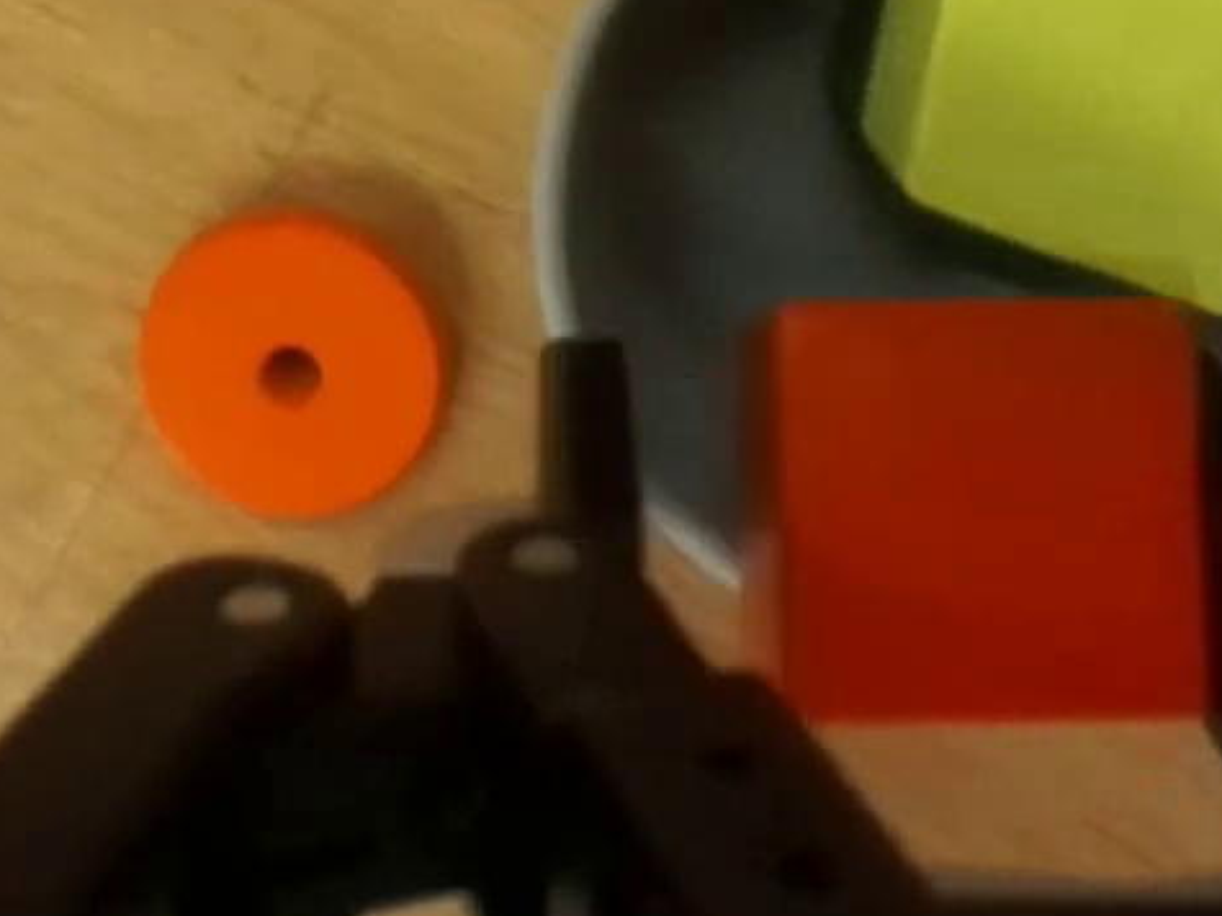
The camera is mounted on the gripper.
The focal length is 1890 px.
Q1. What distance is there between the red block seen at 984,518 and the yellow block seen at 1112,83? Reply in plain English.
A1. Straight-line distance, the red block seen at 984,518 to the yellow block seen at 1112,83: 38mm.

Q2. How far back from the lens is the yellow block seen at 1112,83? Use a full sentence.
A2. The photo places the yellow block seen at 1112,83 at a depth of 159mm.

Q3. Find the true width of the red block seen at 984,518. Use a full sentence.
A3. A gripper closing on the red block seen at 984,518 needs an opening of about 35mm.

